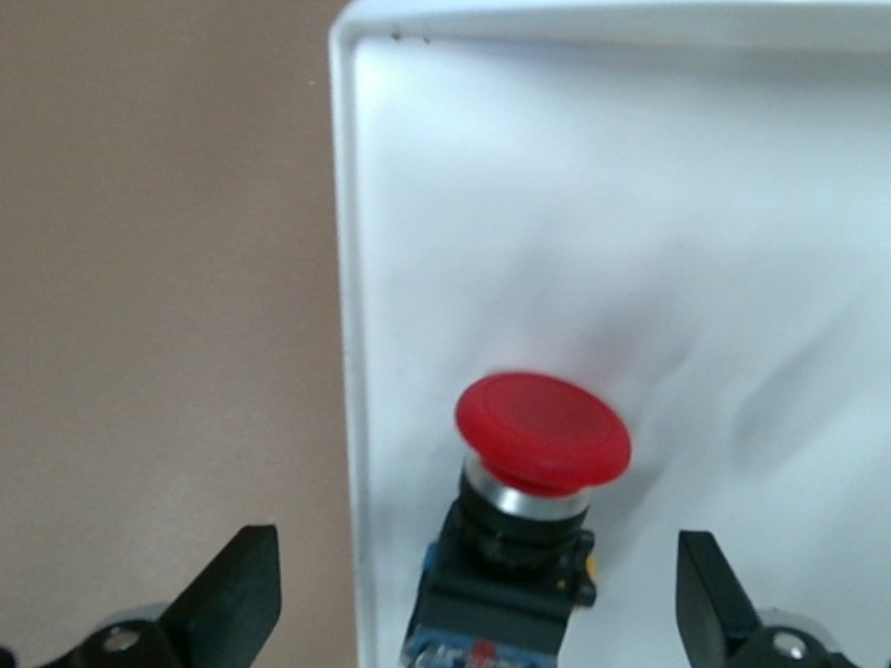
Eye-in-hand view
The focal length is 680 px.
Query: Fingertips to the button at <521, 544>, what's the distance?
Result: roughly 1.7 cm
